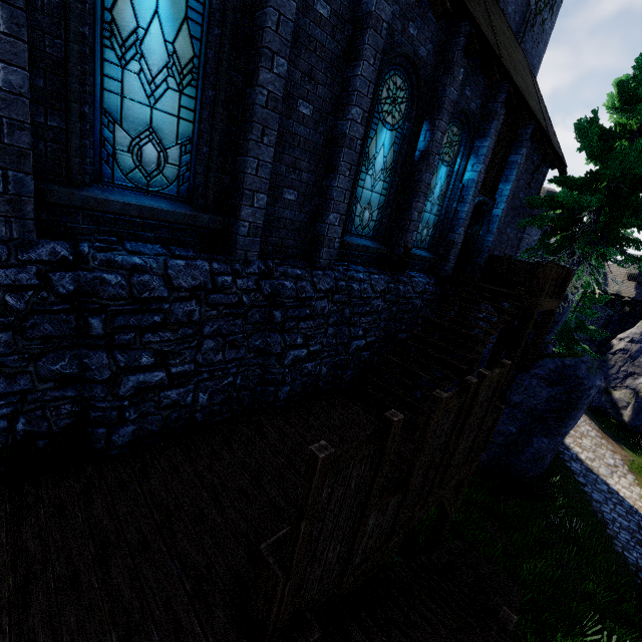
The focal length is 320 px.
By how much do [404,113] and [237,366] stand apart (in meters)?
7.04

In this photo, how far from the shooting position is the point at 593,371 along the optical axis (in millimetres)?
12172

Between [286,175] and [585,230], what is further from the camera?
[585,230]

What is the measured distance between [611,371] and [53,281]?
3273cm

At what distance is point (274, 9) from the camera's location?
4.52m

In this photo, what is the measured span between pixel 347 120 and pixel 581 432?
22.0 meters

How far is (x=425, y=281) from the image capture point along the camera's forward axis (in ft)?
34.3

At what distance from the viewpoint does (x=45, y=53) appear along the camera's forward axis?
3531 mm

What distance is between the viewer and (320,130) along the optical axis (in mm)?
6215

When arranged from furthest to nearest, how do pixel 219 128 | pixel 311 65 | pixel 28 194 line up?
pixel 311 65
pixel 219 128
pixel 28 194

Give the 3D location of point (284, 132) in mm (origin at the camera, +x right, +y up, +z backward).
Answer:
(-654, 3358, -5730)

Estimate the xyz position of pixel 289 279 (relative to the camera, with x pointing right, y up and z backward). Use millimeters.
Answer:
(-628, 827, -6379)

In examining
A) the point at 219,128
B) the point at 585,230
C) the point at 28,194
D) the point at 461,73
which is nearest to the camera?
the point at 28,194

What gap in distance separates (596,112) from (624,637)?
691 inches

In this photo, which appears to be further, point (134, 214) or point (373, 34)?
point (373, 34)

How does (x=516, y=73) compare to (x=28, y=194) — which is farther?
(x=516, y=73)

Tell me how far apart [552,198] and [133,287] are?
52.1ft

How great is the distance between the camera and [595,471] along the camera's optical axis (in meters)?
16.1

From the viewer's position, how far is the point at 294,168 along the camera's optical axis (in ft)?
20.1

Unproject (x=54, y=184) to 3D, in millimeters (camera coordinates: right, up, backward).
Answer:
(-3218, 1655, -3879)

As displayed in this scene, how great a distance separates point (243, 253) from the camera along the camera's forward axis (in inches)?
218

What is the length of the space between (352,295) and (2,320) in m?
5.99

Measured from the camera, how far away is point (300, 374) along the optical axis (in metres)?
7.11
